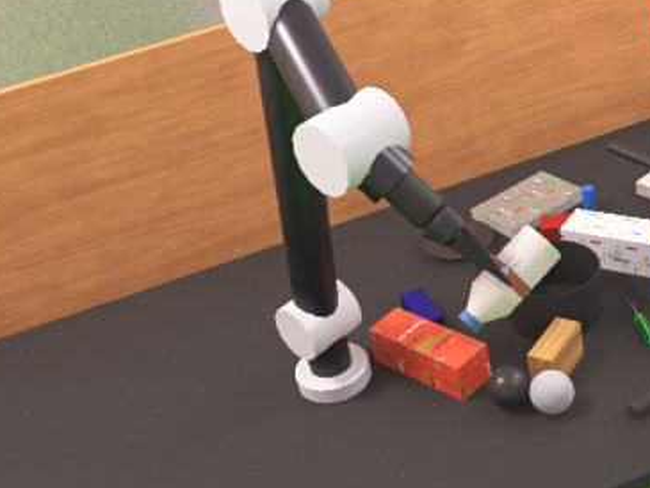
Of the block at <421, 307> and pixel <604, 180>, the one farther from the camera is pixel <604, 180>.
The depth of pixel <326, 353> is 5 ft.
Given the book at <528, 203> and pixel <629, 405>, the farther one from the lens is the book at <528, 203>.
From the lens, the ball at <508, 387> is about 5 ft away.
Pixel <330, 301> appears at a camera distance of 5 ft.
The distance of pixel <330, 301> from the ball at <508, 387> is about 1 ft.
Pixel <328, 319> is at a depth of 5 ft.
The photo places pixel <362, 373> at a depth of 6 ft.
